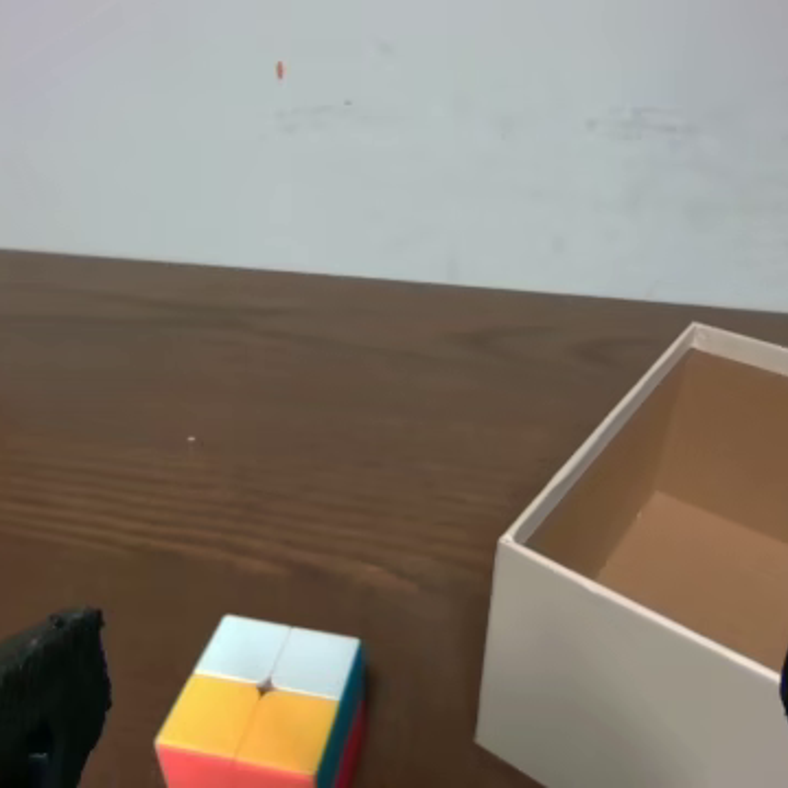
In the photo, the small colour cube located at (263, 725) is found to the left of the gripper.
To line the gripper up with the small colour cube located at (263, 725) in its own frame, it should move 5.1 cm left and 10.8 cm down.
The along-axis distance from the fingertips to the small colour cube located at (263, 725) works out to 7.4 cm.
